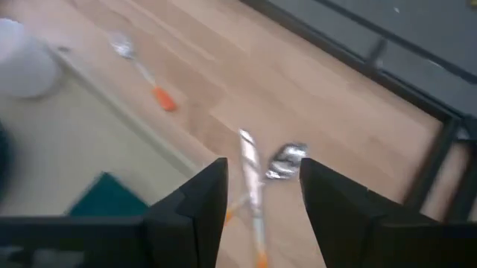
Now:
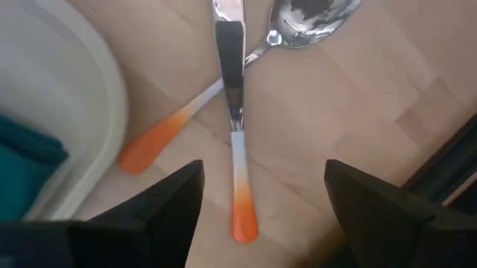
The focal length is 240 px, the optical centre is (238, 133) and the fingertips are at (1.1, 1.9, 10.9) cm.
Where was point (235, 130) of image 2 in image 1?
[256, 219]
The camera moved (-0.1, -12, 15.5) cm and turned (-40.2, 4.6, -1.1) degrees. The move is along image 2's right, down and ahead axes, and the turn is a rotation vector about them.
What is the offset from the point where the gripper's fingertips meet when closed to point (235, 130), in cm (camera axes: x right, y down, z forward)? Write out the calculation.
Same point in image 1: (256, 219)
Lens distortion: small
With the camera's turn undone = (256, 219) rotated by (40.2, -4.6, 1.1) degrees = (236, 43)
Disparity in y = 43 - 130 = -87 px
Pixels from centre = 43 - 133 = -90 px
Depth = (focal length × move down - pixels from centre × move ahead) / disparity = (240 × (-12) - (-90) × 15.5) / (-87) = (-2880 - (-1395)) / (-87) = -1485 / (-87) = 17.1 cm
Right of the camera = (x - centre x) × depth / focal length = (235 - 238) × 17.1 / 240 = -0.2 cm
Down from the camera = (y - centre y) × depth / focal length = (130 - 133) × 17.1 / 240 = -0.2 cm
From the fingertips = (right, down, depth) - fingertips = (-0.2, -0.2, 17.1) - (1.1, 1.9, 10.9) = (-1.3, -2.1, 6.2) cm
Is that point where the fingertips would close? no
